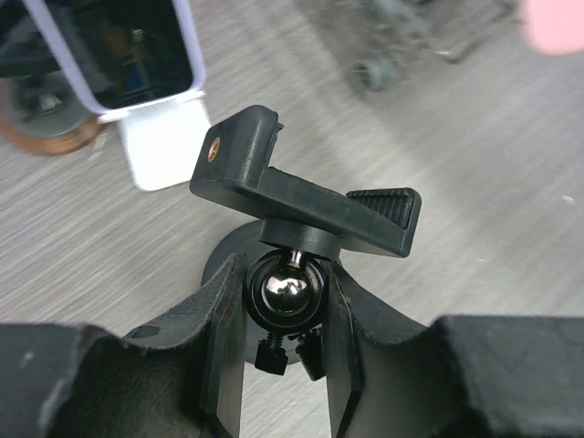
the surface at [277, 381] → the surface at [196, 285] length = 10 centimeters
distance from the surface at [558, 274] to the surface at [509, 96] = 17 centimeters
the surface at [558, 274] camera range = 32 centimeters
